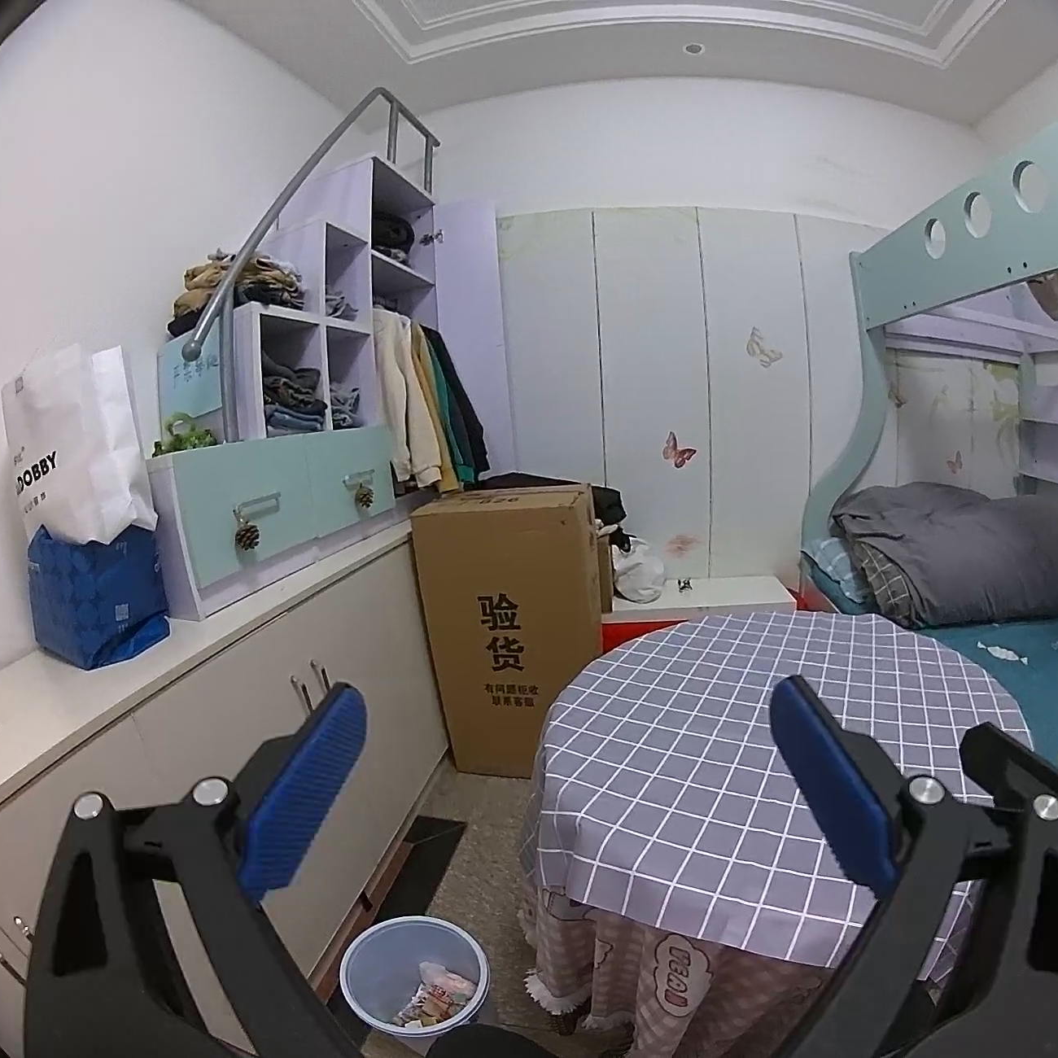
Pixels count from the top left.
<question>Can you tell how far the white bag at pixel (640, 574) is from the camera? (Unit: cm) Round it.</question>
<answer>About 172 centimetres.</answer>
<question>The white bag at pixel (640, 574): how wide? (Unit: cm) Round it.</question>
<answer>About 19 centimetres.</answer>
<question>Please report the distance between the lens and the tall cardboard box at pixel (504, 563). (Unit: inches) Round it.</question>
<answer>About 49 inches.</answer>
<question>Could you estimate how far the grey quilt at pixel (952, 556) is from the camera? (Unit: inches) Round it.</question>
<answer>About 44 inches.</answer>
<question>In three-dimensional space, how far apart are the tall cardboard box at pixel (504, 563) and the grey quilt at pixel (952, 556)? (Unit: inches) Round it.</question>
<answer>About 50 inches.</answer>
